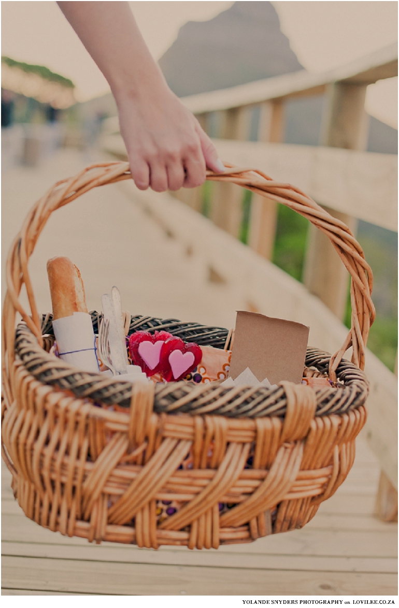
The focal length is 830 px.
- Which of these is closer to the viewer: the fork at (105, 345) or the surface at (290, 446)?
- the surface at (290, 446)
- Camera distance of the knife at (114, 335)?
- 87.8 cm
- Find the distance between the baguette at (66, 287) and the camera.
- 85.2 cm
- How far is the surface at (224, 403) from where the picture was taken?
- 69.7 cm
